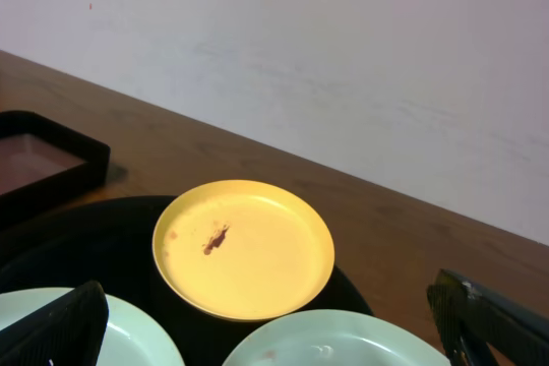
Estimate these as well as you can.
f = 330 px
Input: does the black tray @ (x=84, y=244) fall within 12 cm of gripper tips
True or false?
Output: false
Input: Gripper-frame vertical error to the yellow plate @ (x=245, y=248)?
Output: down by 14.6 cm
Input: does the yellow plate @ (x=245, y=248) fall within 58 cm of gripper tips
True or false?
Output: true
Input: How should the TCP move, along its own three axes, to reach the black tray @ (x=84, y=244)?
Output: left by 17.5 cm, down by 12.2 cm and forward by 19.9 cm
